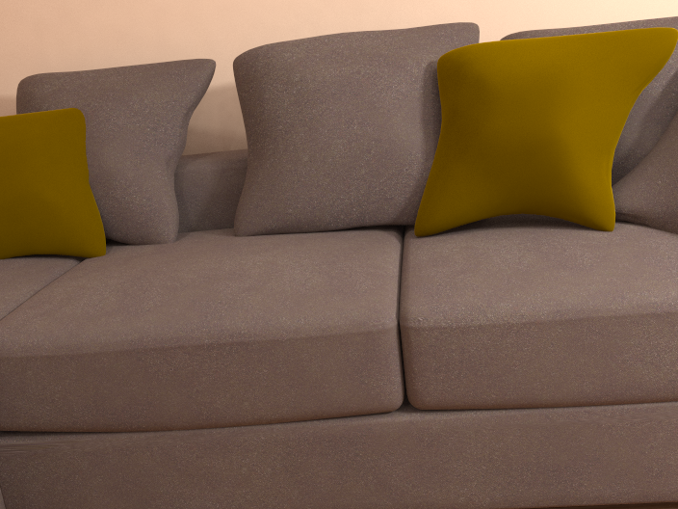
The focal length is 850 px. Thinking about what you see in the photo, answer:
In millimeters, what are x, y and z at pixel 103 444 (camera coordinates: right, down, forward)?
(-552, 446, 1977)

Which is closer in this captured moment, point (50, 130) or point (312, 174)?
point (312, 174)

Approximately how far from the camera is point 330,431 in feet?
6.28

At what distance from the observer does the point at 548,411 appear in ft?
6.10

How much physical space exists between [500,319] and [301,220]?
882 millimetres

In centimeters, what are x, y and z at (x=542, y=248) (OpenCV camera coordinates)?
(49, -1, 207)

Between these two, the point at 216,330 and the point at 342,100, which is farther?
the point at 342,100

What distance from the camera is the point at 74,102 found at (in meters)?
2.79

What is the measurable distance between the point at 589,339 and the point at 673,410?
0.25 m

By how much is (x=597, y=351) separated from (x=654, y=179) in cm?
55

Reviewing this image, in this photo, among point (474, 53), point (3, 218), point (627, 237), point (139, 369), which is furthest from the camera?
point (3, 218)

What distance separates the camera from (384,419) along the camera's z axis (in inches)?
74.8

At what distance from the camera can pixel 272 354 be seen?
1864mm

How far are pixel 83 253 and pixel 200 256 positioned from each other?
49 centimetres

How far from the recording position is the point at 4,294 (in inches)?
89.4

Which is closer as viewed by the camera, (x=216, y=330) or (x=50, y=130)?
(x=216, y=330)

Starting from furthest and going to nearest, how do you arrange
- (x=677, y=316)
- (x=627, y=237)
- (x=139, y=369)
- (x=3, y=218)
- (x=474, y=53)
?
(x=3, y=218)
(x=474, y=53)
(x=627, y=237)
(x=139, y=369)
(x=677, y=316)

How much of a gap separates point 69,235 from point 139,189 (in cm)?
26

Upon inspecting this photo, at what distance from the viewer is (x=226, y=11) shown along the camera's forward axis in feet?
10.2

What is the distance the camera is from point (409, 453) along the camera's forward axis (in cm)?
191

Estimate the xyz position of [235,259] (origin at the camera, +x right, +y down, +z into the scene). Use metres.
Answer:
(-0.27, 0.01, 2.25)

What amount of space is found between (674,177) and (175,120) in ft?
4.98

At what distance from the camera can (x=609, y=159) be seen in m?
2.16
